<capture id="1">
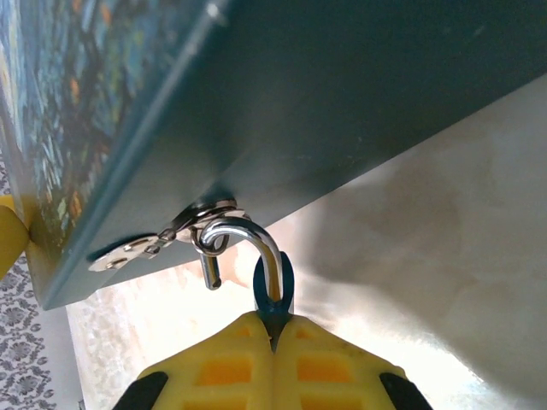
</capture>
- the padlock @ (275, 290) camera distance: 8.9 centimetres
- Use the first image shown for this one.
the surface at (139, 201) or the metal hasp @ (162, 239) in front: The surface at (139, 201)
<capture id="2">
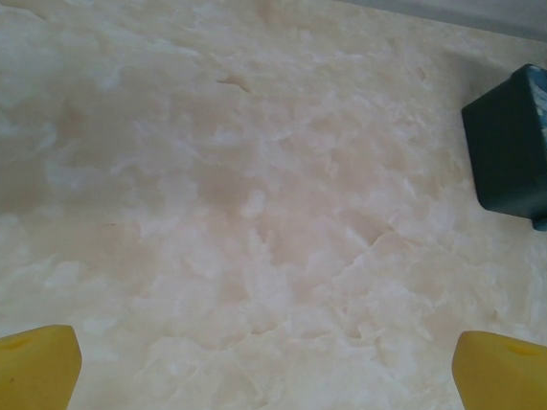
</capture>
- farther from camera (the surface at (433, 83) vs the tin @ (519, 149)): The surface at (433, 83)
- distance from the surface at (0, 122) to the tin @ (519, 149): 41.7 centimetres
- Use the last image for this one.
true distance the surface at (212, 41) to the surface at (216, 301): 21.4 centimetres
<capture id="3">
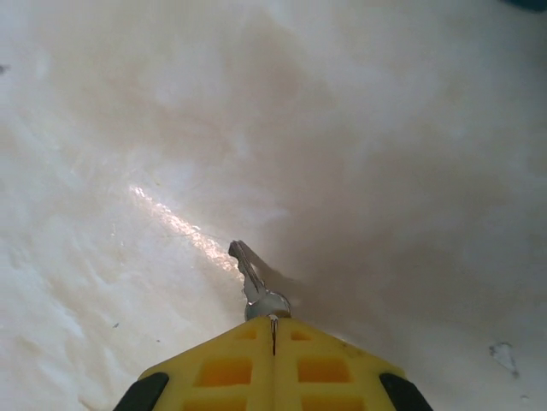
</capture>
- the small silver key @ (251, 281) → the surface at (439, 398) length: 6.7 centimetres
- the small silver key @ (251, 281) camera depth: 10.5 centimetres
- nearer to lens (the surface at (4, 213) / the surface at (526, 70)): The surface at (526, 70)
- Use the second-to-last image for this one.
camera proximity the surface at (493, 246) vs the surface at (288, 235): The surface at (288, 235)
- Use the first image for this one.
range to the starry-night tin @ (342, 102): 5.0 centimetres
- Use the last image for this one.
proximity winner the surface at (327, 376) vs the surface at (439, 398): The surface at (327, 376)
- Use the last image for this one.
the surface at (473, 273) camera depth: 9.3 centimetres
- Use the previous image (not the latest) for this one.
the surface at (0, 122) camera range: 23.0 centimetres
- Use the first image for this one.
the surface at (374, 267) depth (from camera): 10.1 centimetres
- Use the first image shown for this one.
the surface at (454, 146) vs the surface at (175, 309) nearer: The surface at (454, 146)
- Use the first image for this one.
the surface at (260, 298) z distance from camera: 9.2 centimetres
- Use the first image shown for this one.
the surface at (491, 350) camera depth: 8.0 centimetres
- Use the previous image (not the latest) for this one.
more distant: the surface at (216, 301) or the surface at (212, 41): The surface at (212, 41)
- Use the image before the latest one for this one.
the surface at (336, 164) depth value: 32.8 centimetres
